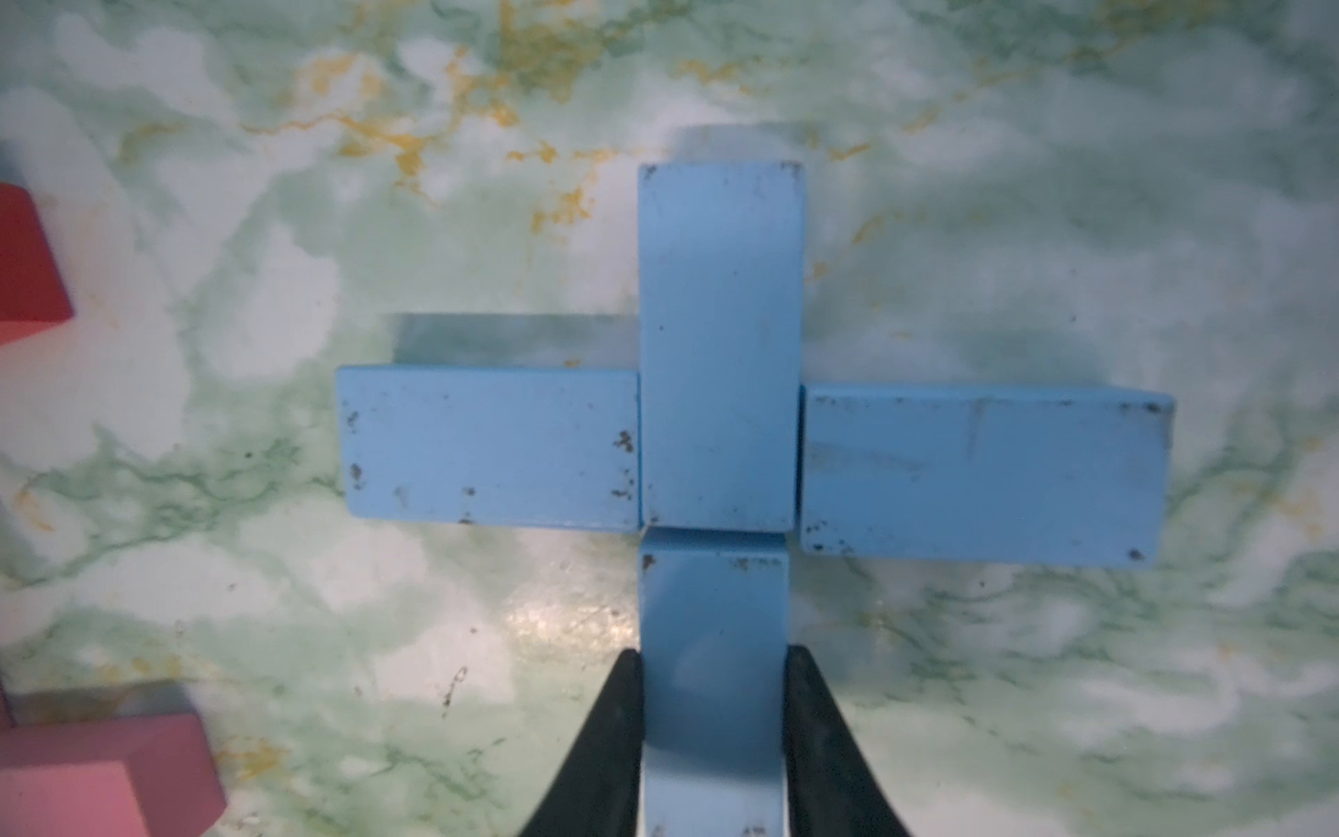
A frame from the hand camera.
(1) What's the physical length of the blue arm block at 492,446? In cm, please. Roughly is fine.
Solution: 6
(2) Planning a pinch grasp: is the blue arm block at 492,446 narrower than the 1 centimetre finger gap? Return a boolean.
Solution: false
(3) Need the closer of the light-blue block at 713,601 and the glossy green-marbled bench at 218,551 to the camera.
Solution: light-blue block
